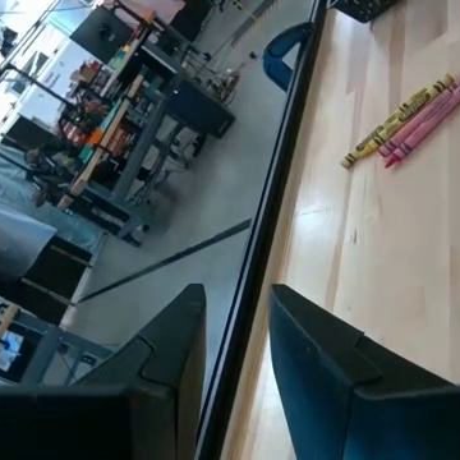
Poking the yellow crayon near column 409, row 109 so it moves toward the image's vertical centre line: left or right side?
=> Right.
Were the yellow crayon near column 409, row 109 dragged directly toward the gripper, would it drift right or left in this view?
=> Left.
